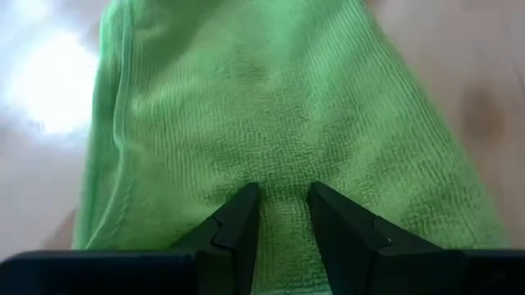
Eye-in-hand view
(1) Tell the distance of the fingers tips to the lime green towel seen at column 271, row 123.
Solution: 1.3 inches
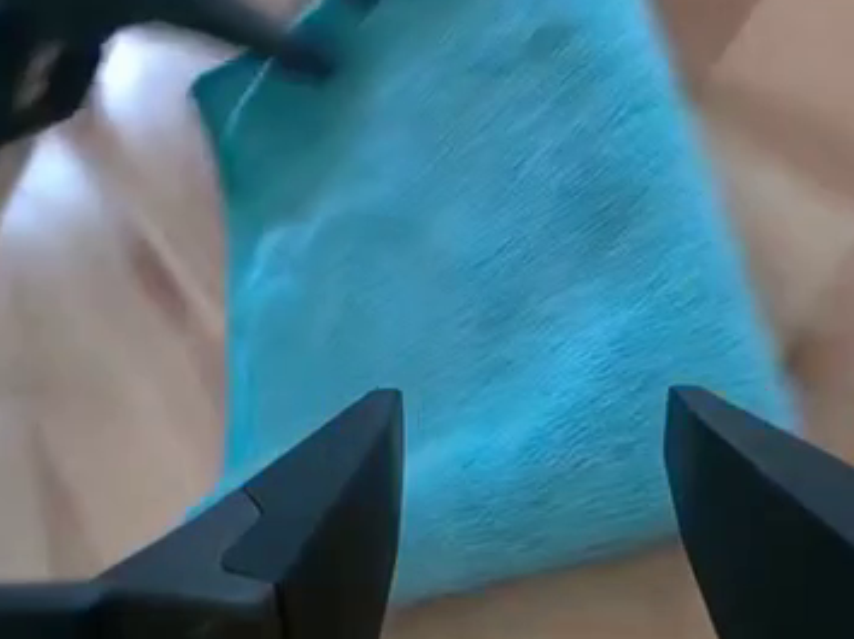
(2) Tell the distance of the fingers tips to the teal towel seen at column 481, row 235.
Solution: 4.1 inches
